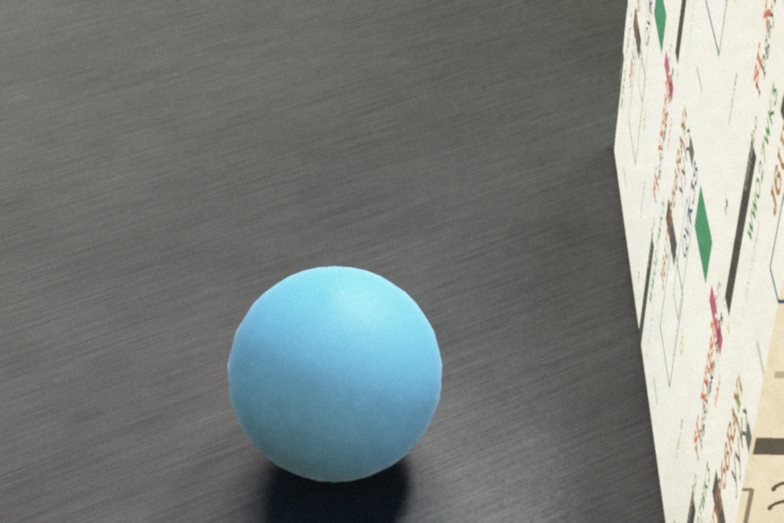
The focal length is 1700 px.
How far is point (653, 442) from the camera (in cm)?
55.4
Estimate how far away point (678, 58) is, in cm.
51.9
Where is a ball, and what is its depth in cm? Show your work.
Pixel: (335, 373)
Edge pixels: (327, 267), (342, 480)
Apparent size = sqrt((342 - 327)**2 + (480 - 267)**2) = 214 px
Real size ~ 6.5 cm
Distance = focal length * real size / apparent size = 1700 * 6.5 / 214 = 51.6 cm
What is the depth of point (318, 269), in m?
0.523
